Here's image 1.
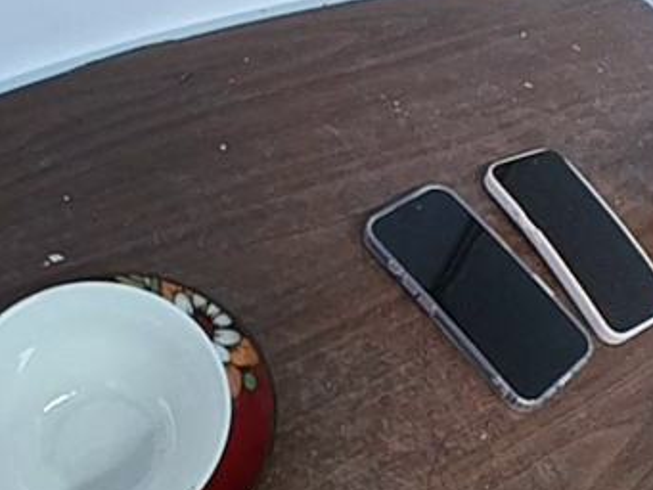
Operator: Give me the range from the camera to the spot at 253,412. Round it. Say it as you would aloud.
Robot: Thirty centimetres
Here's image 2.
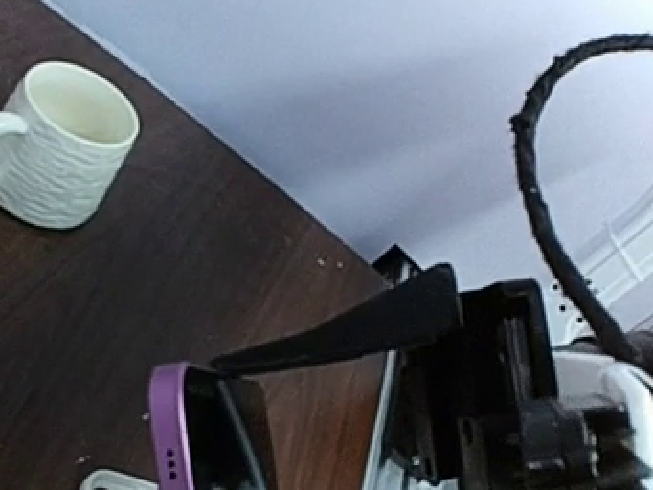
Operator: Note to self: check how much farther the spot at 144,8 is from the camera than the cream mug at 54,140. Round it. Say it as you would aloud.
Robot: Thirty-one centimetres
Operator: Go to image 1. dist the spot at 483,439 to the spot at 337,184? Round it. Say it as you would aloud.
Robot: Nineteen centimetres
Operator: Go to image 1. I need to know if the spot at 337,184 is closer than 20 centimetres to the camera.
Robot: Nope
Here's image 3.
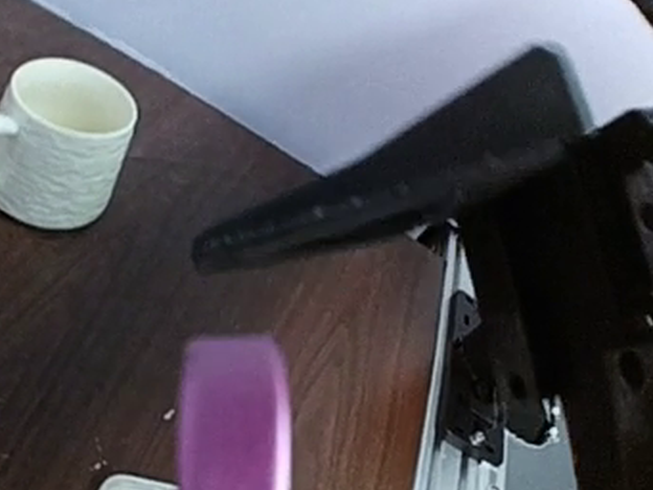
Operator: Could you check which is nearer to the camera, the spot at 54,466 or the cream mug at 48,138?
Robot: The spot at 54,466
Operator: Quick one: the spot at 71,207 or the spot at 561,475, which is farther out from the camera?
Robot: The spot at 561,475
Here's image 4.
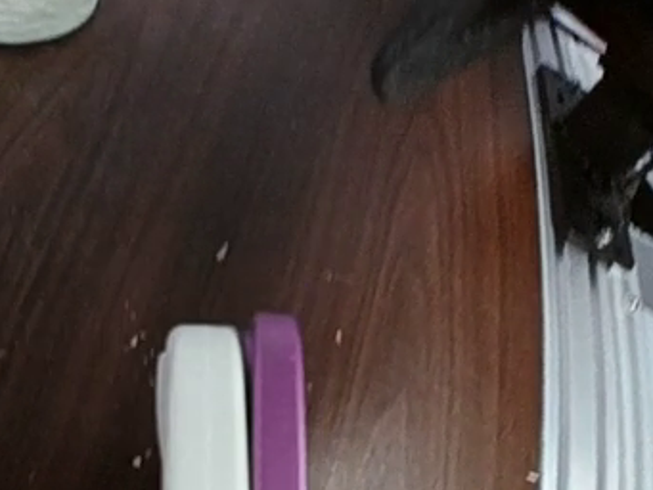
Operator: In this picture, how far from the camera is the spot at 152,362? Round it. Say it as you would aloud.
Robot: Twenty-four centimetres
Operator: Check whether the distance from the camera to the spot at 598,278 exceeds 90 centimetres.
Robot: Nope
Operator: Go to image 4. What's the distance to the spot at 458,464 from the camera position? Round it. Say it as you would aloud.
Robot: Twenty-eight centimetres
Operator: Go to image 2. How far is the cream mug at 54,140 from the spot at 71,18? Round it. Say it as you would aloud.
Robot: Forty-one centimetres
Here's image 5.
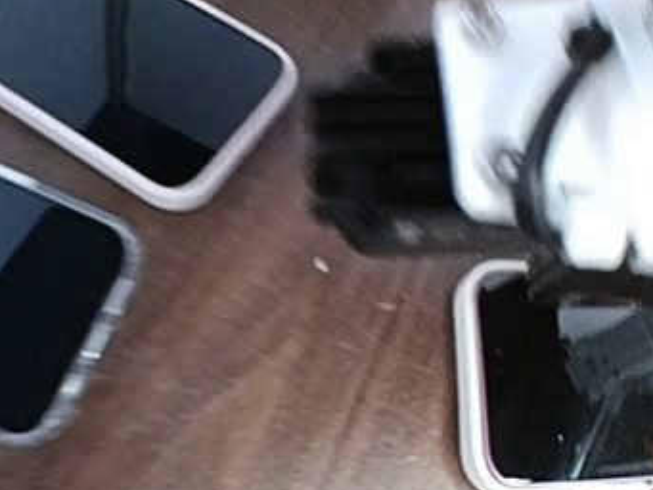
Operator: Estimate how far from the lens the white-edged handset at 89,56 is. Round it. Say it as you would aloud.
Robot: Twenty-one centimetres
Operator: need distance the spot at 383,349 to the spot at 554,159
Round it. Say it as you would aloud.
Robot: Eleven centimetres
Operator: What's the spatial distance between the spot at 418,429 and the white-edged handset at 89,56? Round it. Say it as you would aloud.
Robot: Seventeen centimetres
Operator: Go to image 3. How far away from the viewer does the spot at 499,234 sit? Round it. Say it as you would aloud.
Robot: Sixteen centimetres
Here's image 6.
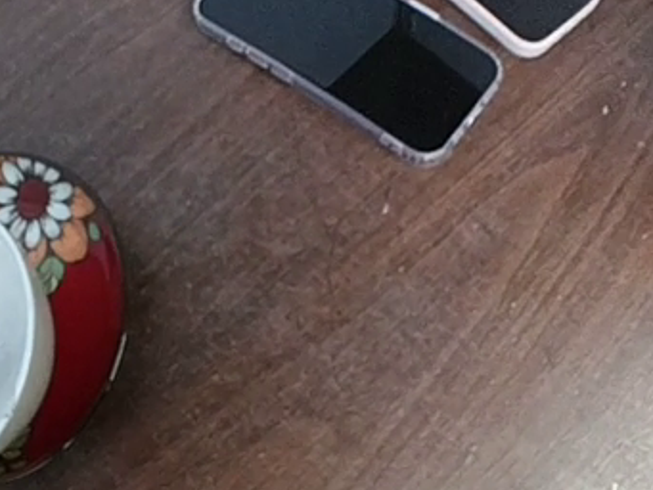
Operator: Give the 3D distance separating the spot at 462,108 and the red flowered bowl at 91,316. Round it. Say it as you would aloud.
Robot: Nineteen centimetres
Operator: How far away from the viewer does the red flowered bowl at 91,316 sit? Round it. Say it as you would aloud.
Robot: Twenty-six centimetres
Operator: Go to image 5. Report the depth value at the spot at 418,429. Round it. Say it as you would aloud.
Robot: Nineteen centimetres
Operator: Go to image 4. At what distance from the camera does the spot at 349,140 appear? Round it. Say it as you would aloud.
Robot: Thirty-seven centimetres
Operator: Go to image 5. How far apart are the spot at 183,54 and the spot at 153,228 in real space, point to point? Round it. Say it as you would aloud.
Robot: Six centimetres
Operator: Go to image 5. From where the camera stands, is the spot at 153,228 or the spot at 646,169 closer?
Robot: The spot at 646,169
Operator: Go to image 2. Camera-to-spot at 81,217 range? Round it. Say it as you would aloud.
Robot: Forty-five centimetres
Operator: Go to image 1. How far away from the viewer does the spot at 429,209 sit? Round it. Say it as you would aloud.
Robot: Forty-one centimetres
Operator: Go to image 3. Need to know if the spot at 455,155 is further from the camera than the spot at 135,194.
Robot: Nope
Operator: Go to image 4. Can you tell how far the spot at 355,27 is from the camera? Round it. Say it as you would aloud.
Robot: Forty-four centimetres
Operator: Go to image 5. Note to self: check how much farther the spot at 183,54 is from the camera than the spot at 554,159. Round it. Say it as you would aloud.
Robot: Eleven centimetres
